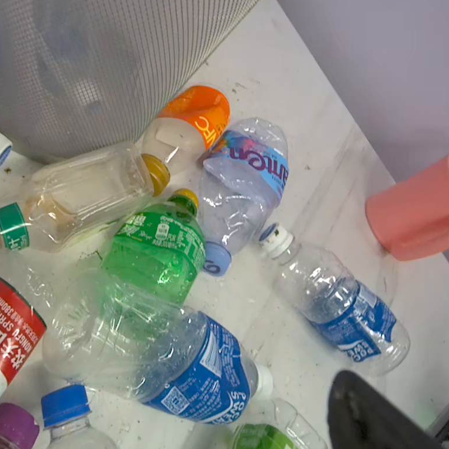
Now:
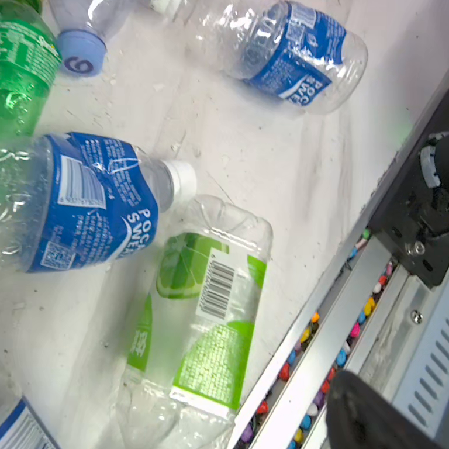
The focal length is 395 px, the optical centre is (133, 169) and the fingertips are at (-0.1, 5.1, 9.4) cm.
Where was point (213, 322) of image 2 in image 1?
out of view
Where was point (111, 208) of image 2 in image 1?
[224, 381]
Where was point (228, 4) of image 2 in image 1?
[318, 267]
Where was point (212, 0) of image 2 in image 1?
[305, 258]
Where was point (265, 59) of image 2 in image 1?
[334, 315]
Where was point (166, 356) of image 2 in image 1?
out of view
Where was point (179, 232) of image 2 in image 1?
[258, 422]
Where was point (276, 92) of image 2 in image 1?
[337, 342]
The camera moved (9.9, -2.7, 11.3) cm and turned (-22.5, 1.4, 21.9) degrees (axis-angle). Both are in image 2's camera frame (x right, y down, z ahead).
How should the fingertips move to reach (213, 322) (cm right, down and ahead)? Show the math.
In image 1: out of view, so can't triangulate
Depth by eye ≈ 20.4 cm
Right of the camera ≈ 4.1 cm
Down from the camera ≈ 7.4 cm
Offset = (right, down, depth) - fingertips = (4.1, 7.4, 20.4) - (-0.1, 5.1, 9.4) = (4.2, 2.3, 11.0) cm
Between the fingers? no
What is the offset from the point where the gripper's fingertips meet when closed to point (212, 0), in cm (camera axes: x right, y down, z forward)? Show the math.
In image 1: (305, 258)
Lens distortion: small
Without the rotation = (305, 258) rotated by (22.5, -1.4, -21.9) degrees = (288, 34)
Parallax in x = 288 - 212 = 76 px
Pixels from centre = 288 - 133 = 155 px
Depth = (focal length · move right - pixels from centre · move ahead) / parallax = (395 · 9.9 - 155 · 11.3) / 76 = (3910.5 - 1751.5) / 76 = 2159 / 76 = 28.4 cm
Right of the camera ≈ 5.7 cm
Down from the camera ≈ -11.4 cm
Offset = (right, down, depth) - fingertips = (5.7, -11.4, 28.4) - (-0.1, 5.1, 9.4) = (5.8, -16.5, 19.0) cm
Between the fingers? no
